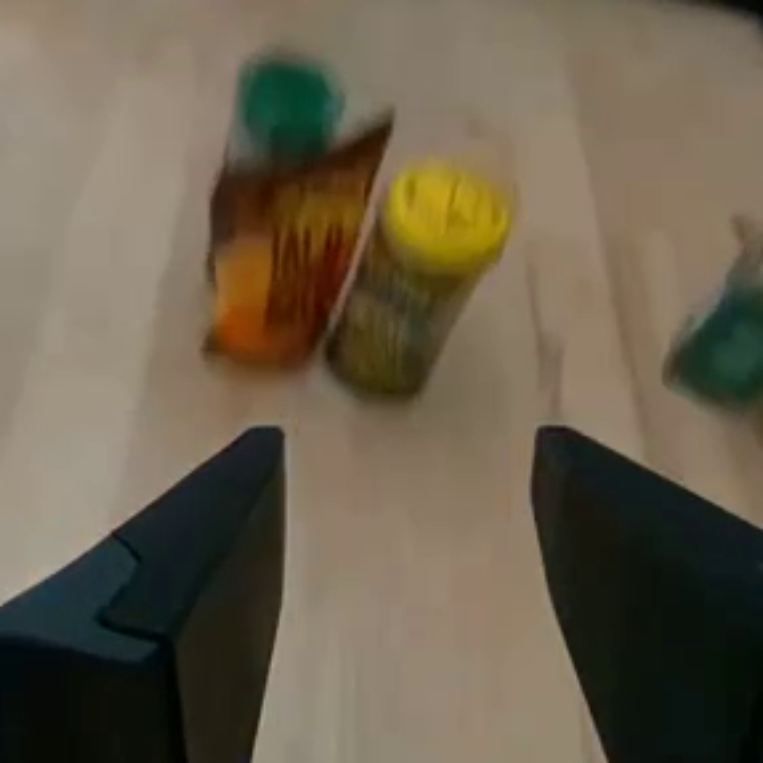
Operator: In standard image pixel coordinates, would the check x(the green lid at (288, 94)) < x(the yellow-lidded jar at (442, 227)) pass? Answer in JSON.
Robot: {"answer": "yes"}
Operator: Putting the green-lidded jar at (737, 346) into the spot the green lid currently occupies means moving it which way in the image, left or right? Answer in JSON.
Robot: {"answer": "left"}
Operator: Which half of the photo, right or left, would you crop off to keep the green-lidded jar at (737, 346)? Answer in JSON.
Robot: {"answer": "left"}
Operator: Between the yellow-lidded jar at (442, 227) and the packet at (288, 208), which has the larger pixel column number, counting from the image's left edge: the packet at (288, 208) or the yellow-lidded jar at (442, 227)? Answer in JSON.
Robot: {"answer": "the yellow-lidded jar"}
